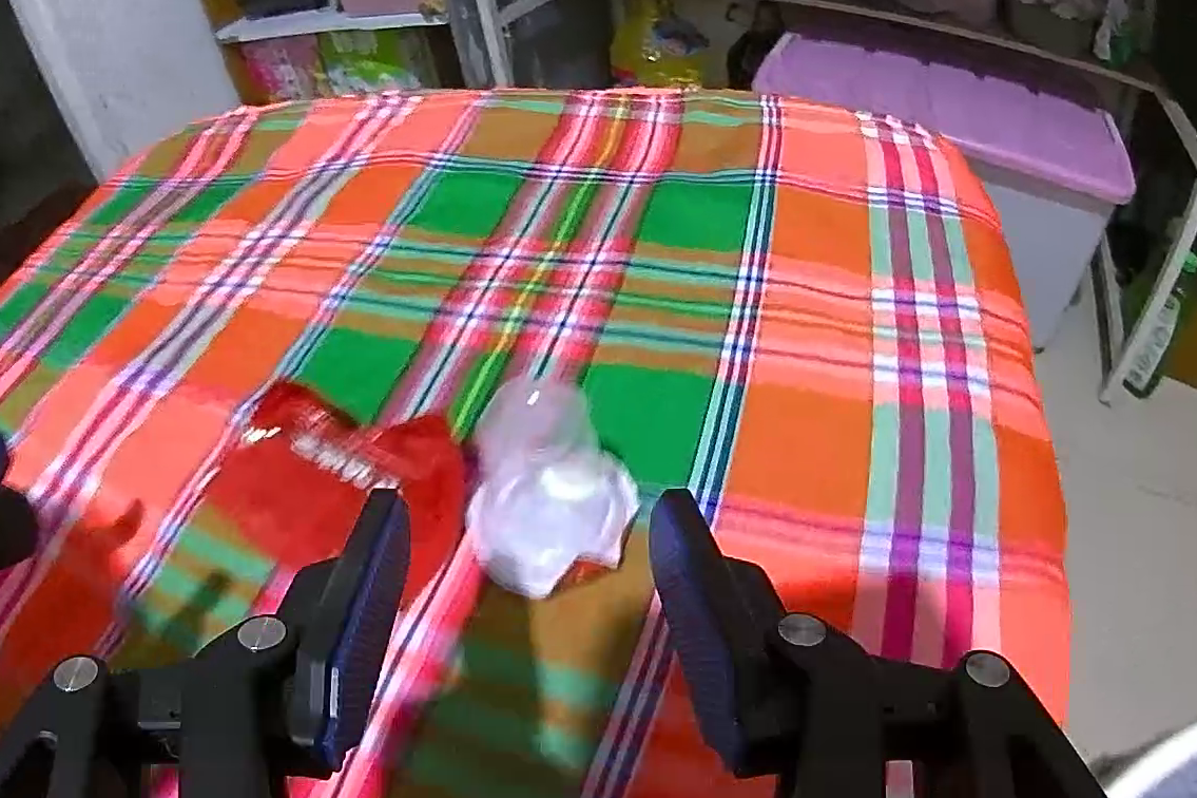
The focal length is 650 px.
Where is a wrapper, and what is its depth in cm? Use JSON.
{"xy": [340, 472], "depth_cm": 20.1}
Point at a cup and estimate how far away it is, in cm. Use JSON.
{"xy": [549, 493], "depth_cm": 16.0}
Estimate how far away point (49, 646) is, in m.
0.165
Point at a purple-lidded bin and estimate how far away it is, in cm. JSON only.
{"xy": [950, 113], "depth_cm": 65.0}
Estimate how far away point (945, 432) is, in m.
0.167
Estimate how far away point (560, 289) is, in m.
0.246
